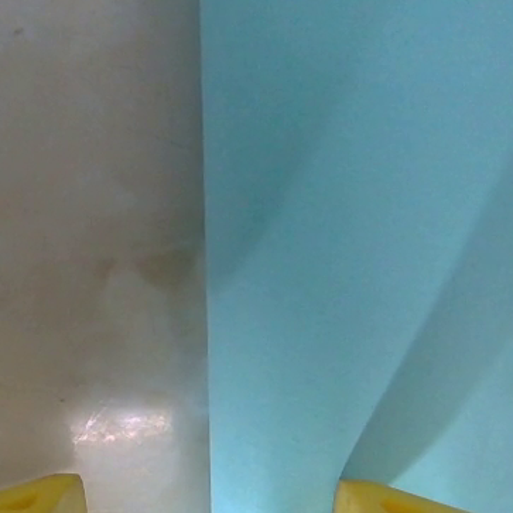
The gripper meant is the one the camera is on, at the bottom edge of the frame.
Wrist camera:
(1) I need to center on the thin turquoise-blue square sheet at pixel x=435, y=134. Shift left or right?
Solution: right
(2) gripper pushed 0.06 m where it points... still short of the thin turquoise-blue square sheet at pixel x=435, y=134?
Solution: no
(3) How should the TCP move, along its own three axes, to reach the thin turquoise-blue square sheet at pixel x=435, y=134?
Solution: 0.041 m right, 0.055 m up and 0.035 m forward
